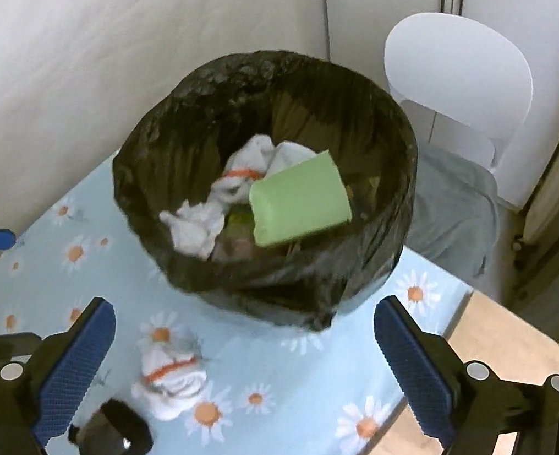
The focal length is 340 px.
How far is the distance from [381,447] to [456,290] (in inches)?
7.52

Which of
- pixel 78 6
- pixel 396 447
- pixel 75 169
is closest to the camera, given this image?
pixel 396 447

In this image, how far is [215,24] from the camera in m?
0.62

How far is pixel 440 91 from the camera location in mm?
752

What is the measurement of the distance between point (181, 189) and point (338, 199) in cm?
16.6

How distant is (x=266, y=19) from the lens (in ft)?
2.36

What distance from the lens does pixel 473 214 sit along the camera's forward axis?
713 millimetres

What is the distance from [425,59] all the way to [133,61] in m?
0.68

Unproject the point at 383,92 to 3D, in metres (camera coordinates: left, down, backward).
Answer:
(-0.091, -0.113, -0.263)

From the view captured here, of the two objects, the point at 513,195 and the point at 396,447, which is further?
the point at 513,195

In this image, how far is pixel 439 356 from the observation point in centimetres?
8.2

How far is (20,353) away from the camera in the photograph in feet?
0.45

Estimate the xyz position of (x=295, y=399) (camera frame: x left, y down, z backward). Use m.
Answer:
(-0.020, 0.170, -0.306)

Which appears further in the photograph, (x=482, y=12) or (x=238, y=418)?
(x=482, y=12)

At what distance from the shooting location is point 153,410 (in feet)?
0.91

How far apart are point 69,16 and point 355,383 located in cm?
64.2

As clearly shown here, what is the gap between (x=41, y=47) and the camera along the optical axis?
0.38 m

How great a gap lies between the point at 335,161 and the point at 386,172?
0.10 m

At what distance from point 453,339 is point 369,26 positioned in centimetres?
115.5

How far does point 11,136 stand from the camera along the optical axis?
1.331 ft

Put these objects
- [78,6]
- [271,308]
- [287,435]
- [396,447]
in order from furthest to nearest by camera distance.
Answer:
1. [78,6]
2. [287,435]
3. [396,447]
4. [271,308]

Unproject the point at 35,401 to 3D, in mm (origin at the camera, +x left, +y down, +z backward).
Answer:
(55, 43, -57)

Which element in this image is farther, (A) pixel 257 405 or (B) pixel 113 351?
(B) pixel 113 351
